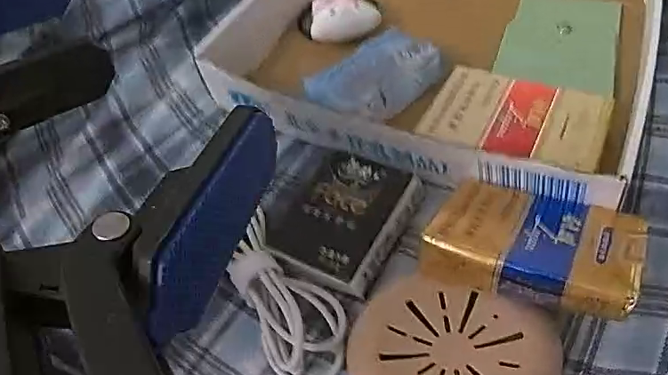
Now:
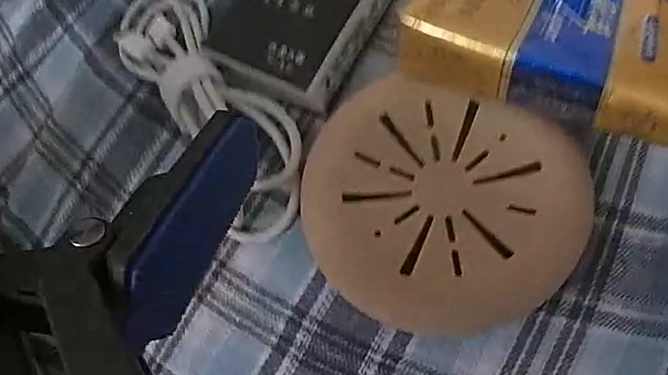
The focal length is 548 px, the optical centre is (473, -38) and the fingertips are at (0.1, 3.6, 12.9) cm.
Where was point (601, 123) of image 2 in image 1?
[565, 307]
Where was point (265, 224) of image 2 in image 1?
out of view
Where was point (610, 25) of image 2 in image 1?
[575, 236]
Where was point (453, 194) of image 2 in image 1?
[460, 354]
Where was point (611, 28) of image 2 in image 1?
[575, 239]
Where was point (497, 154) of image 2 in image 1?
[491, 327]
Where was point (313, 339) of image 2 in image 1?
out of view
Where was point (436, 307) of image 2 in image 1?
out of view
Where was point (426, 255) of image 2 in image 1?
out of view
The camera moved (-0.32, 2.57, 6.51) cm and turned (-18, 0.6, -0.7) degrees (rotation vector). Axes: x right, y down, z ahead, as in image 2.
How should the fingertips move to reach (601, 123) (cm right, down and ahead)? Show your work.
Match in image 1: (565, 307)
Lens distortion: too large to triangulate
Estimated depth ~ 13.6 cm
Right of the camera ~ 3.4 cm
Down from the camera ~ 4.2 cm
Offset = (right, down, depth) - fingertips = (3.4, 4.2, 13.6) - (0.1, 3.6, 12.9) = (3.3, 0.6, 0.7) cm
Between the fingers? maybe
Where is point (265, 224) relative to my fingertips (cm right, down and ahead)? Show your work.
Match in image 1: out of view, so can't triangulate
Estimated depth ~ 14.7 cm
Right of the camera ~ -6.4 cm
Down from the camera ~ 8.1 cm
Offset = (right, down, depth) - fingertips = (-6.4, 8.1, 14.7) - (0.1, 3.6, 12.9) = (-6.5, 4.5, 1.8) cm
Between the fingers? no
